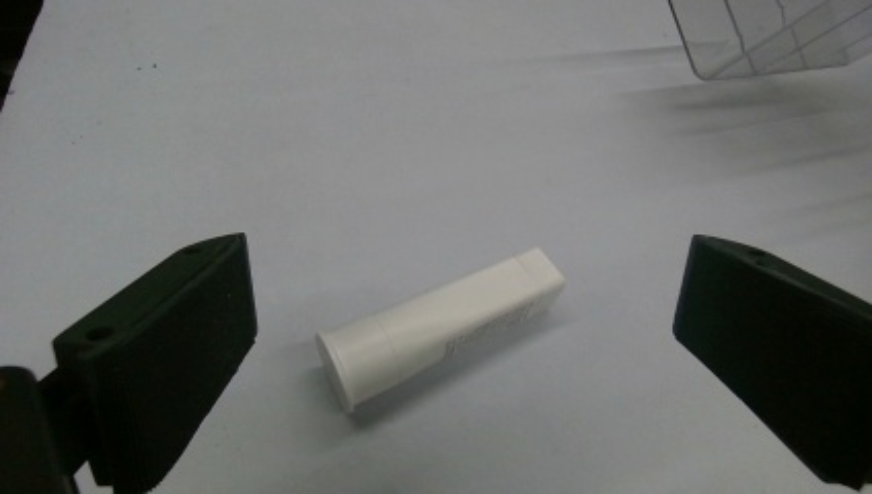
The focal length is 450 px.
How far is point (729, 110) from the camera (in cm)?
28.5
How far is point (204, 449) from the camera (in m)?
0.138
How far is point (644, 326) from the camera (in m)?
0.182
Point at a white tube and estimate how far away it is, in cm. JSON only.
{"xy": [389, 344], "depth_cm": 14.2}
